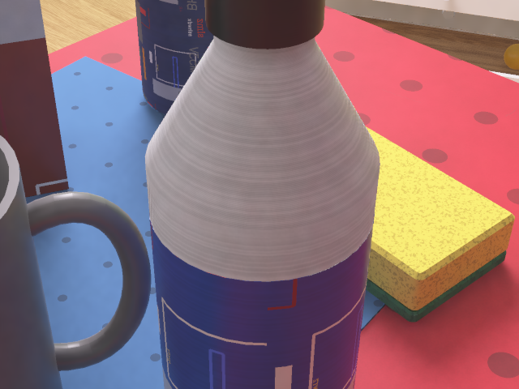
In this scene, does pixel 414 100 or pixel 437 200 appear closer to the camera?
pixel 437 200

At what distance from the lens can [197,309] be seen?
24.6 centimetres

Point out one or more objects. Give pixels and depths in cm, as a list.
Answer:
- mug (24, 290): 26.5 cm

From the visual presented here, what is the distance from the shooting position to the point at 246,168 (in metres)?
0.220

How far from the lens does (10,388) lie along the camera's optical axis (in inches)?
10.62

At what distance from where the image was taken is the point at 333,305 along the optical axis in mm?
248

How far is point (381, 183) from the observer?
40.0 cm

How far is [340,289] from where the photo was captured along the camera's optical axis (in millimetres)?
246

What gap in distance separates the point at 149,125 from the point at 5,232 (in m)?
0.244

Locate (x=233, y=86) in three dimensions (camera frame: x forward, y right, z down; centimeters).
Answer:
(21.8, -0.7, -2.7)

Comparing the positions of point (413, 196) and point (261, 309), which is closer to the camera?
point (261, 309)

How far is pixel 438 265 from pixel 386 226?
30 millimetres

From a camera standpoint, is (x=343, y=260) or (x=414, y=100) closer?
(x=343, y=260)

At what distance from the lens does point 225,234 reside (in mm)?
224

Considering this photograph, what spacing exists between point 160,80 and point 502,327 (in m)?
0.220

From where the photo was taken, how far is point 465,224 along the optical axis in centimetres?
37.7

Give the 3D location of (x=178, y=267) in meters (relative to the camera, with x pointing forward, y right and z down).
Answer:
(0.242, -0.023, 0.020)

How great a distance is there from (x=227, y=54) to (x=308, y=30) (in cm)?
2.1
